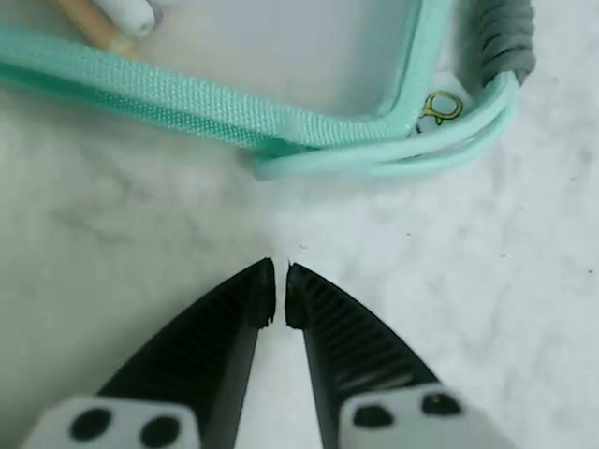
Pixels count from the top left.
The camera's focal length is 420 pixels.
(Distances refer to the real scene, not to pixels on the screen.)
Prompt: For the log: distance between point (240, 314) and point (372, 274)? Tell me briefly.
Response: Roughly 5.9 centimeters.

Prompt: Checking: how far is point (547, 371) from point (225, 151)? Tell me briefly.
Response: I get 14.2 centimeters.

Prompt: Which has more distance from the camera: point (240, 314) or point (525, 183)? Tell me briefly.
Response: Point (525, 183) is farther.

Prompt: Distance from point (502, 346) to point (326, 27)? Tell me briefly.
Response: Just about 13.4 centimeters.

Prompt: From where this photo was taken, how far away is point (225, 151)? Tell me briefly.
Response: It's roughly 14.7 centimeters from the lens.

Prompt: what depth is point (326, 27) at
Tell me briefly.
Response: I'd say 15.6 centimeters.

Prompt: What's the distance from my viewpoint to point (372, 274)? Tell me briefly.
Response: It's about 15.2 centimeters away.

